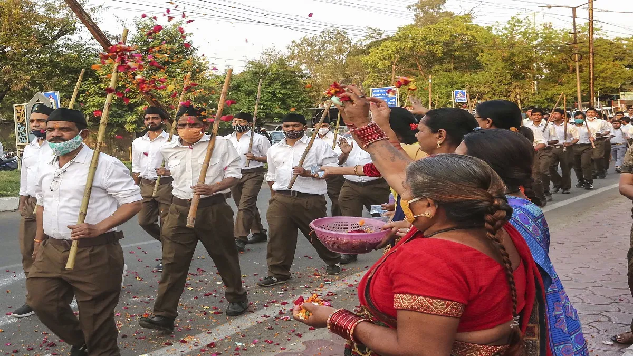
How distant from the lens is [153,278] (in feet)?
22.4

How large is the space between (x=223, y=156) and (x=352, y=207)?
292cm

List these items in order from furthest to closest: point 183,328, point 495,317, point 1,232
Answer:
point 1,232 > point 183,328 > point 495,317

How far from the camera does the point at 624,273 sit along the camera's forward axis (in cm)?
651

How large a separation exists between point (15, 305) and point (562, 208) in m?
9.71

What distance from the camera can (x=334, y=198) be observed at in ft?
32.0

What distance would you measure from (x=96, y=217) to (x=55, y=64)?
75.4 feet

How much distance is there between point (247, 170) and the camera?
31.9 feet

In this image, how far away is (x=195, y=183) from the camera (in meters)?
5.65

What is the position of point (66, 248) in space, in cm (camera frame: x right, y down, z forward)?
(-173, 49, 414)

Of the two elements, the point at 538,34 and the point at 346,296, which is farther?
the point at 538,34

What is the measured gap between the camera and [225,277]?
18.4 feet

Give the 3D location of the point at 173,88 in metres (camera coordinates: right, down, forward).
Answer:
(-1.32, -0.83, 5.53)

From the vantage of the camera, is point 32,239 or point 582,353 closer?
point 582,353

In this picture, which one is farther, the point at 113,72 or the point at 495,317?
the point at 113,72

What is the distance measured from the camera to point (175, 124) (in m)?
5.93

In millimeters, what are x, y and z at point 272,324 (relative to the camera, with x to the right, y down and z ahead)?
(-388, 1287, 5266)

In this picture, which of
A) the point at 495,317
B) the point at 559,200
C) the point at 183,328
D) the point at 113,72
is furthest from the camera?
the point at 559,200

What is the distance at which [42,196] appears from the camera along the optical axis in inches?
173

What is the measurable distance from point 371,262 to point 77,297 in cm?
425

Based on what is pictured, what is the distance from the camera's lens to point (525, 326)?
2.17 meters

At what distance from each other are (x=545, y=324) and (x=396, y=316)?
2.37ft

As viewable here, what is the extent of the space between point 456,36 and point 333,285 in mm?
39127
